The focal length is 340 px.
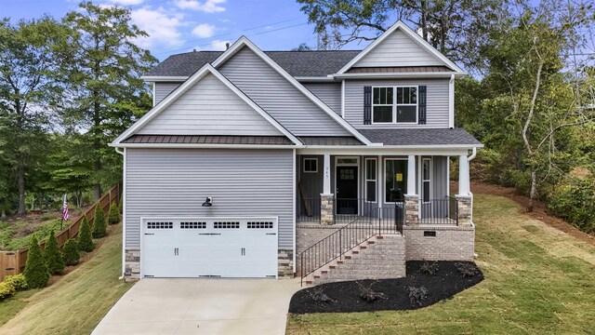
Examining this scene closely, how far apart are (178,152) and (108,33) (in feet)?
55.9

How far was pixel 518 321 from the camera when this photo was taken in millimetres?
7844

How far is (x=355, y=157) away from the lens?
13.6m

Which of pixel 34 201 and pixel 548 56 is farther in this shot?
pixel 34 201

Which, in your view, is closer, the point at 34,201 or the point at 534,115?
the point at 534,115

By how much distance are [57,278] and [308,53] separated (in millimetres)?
13971

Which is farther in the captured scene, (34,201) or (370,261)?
(34,201)

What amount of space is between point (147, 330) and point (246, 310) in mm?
2379

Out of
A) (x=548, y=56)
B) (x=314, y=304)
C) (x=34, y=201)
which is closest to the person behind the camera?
(x=314, y=304)

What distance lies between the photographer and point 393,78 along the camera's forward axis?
13.4 metres

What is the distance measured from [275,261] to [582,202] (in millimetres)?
13526

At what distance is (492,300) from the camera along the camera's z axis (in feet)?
28.9

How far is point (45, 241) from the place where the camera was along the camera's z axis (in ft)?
46.9

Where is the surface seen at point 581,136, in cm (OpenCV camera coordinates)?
(1266, -139, 1521)

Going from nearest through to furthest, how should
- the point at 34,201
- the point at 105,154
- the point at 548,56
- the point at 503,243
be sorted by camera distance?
1. the point at 503,243
2. the point at 548,56
3. the point at 105,154
4. the point at 34,201

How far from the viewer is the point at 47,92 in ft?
74.9

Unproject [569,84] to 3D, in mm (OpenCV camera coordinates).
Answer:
(11503, -3520, 14438)

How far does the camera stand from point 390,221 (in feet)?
41.0

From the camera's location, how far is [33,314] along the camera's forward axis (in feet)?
32.9

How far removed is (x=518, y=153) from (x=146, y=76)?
67.5 ft

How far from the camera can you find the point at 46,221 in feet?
69.5

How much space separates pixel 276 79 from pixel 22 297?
450 inches

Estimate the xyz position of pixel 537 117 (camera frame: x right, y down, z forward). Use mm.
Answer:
(12355, -2557, 17547)
